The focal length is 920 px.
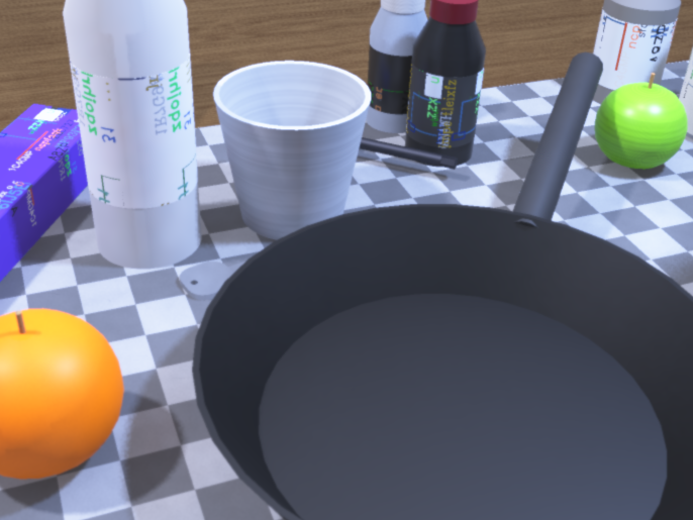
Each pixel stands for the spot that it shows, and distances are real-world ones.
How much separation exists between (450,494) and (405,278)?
142mm

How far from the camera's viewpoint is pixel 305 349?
45.7cm

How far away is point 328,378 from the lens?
441mm

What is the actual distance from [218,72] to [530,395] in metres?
2.508

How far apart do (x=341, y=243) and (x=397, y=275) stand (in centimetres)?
3.6

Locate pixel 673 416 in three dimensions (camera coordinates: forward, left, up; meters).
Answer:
(0.418, -0.150, -0.072)

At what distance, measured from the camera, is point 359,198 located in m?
0.583

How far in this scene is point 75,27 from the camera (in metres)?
0.439

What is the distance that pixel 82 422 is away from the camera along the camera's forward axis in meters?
0.363

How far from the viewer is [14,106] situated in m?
2.574

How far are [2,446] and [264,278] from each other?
14.8 cm

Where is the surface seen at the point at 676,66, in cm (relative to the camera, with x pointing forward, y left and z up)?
(77.7, -28.1, 16.5)

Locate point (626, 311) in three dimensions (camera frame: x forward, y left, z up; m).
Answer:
(0.459, -0.141, -0.026)

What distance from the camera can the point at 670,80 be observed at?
0.752 m

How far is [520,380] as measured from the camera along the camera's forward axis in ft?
1.458

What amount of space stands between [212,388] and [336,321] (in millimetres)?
106

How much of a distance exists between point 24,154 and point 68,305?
0.366 feet

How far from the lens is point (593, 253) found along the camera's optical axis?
474 millimetres
